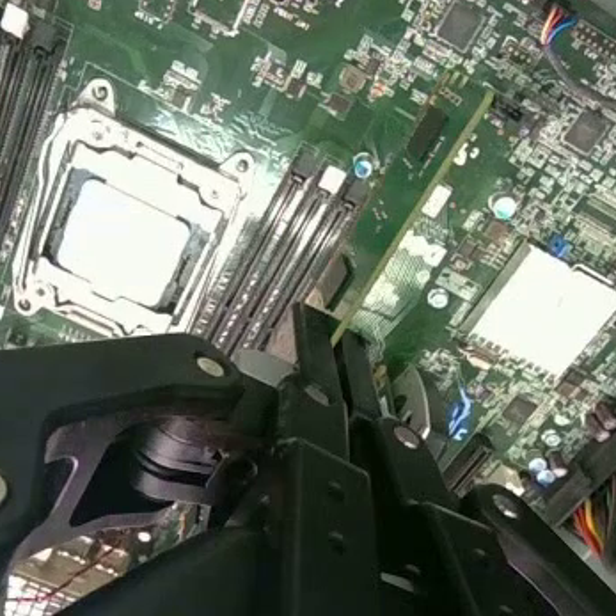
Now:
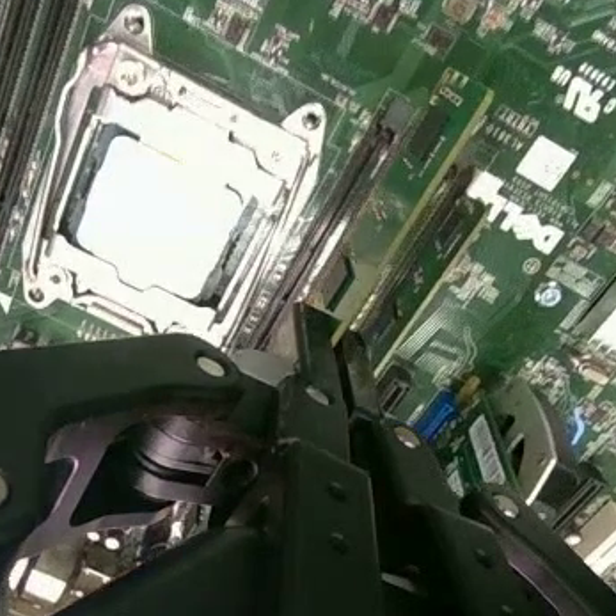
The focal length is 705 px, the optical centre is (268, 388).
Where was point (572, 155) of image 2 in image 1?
[448, 190]
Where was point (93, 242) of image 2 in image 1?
[70, 262]
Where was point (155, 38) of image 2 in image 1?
[116, 103]
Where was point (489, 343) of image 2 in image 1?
[394, 338]
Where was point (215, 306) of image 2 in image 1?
[171, 311]
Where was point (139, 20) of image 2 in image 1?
[103, 89]
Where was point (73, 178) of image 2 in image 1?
[54, 212]
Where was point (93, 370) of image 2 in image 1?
on the gripper
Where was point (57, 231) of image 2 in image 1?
[41, 254]
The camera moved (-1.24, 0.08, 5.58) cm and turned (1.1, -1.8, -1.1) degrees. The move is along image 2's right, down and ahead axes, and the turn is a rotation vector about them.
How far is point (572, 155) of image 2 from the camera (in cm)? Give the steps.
Match in image 1: (448, 190)
Lens distortion: small
With the camera's turn undone = (448, 190) rotated by (-1.1, 1.8, 1.1) degrees = (474, 207)
Shift in x = 474 − 572 = -98 px
Pixels from centre = 474 − 268 = 206 px
Depth = (focal length × move right − pixels from centre × move ahead) / shift = (705 × (-1.24) − 206 × 5.58) / (-98) = (-874.2 − 1149.48) / (-98) = -2023.68 / (-98) = 20.6 cm
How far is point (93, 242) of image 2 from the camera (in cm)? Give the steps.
Match in image 1: (70, 262)
Lens distortion: small
With the camera's turn undone = (70, 262) rotated by (-1.1, 1.8, 1.1) degrees = (97, 273)
Shift in y = 273 − 242 = 31 px
Pixels from centre = 273 − 388 = -115 px
Depth = (focal length × move down − pixels from centre × move ahead) / shift = (705 × 0.08 − (-115) × 5.58) / 31 = (56.4 − (-641.7)) / 31 = 698.1 / 31 = 22.5 cm
